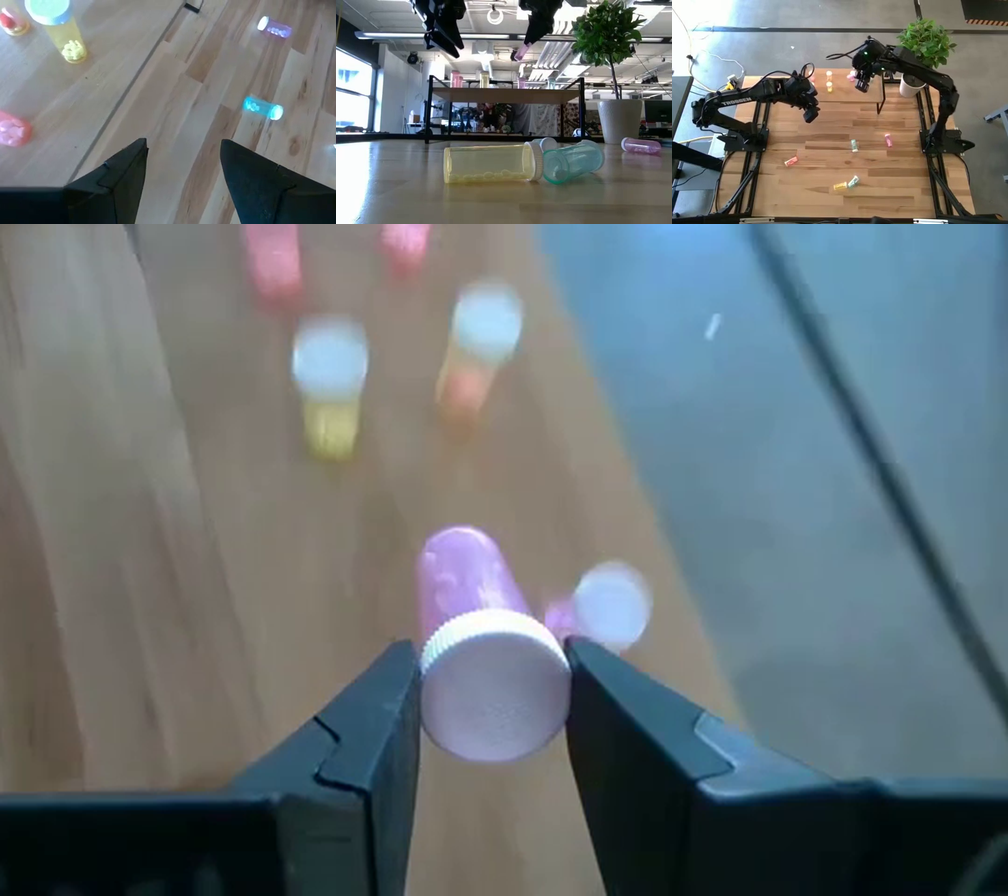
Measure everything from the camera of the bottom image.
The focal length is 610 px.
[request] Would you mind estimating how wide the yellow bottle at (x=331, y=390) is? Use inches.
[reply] 0.9 in
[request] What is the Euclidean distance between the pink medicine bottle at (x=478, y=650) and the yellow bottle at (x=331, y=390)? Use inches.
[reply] 5.8 in
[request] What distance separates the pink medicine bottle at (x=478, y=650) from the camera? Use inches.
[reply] 3.8 in
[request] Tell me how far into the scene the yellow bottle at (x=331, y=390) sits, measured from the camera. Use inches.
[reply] 8.4 in
